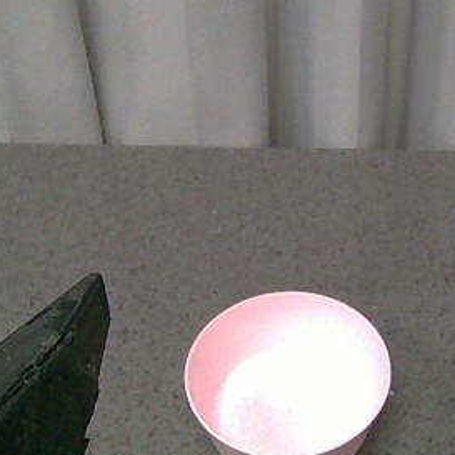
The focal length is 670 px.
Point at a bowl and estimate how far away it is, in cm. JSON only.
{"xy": [287, 370], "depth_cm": 44.3}
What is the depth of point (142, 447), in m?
0.398
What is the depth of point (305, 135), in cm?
71.2
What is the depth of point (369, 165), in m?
0.667
